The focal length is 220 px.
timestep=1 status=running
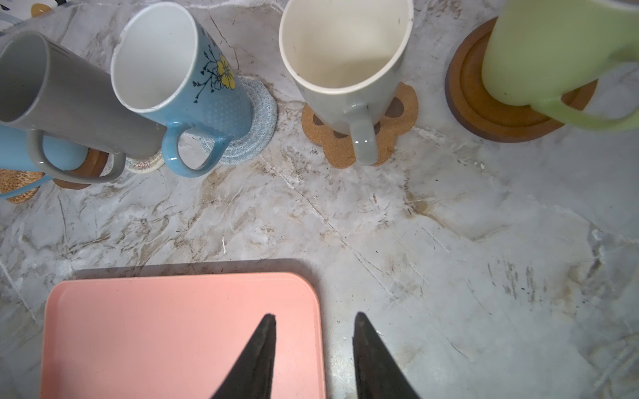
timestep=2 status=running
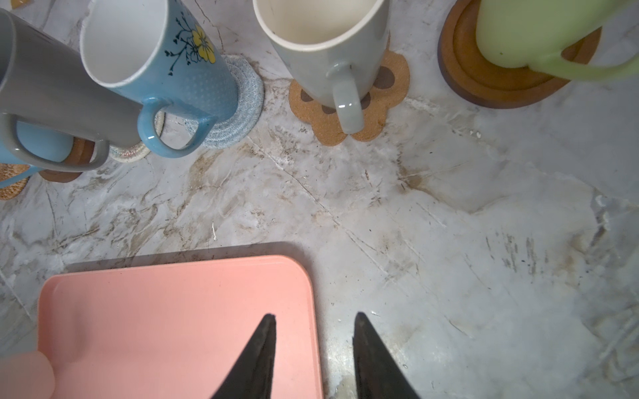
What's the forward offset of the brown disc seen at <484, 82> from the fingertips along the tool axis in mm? 144
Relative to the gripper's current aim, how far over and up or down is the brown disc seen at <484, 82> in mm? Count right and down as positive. (144, -84)
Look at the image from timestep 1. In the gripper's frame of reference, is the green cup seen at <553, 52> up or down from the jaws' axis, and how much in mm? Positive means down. -100
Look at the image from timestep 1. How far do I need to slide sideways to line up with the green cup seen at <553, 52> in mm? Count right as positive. 141
